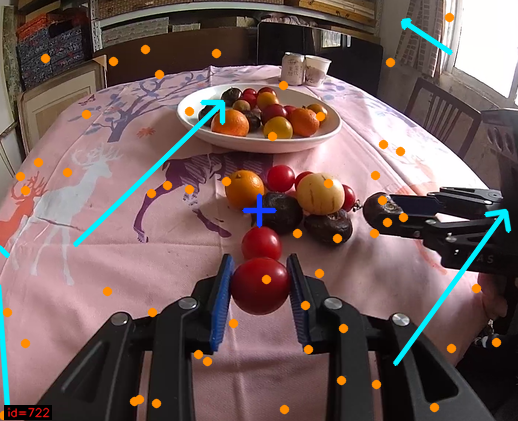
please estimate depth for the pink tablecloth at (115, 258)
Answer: 16.7 centimeters
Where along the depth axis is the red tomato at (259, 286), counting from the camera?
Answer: 9.8 centimeters
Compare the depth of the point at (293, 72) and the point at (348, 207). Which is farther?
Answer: the point at (293, 72)
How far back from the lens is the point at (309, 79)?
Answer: 54.7 centimeters
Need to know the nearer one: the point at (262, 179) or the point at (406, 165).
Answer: the point at (262, 179)
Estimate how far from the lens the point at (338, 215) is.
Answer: 19.2 centimeters
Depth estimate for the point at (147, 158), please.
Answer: 26.9 centimeters
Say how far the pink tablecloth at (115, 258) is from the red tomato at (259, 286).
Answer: 14.4 centimeters
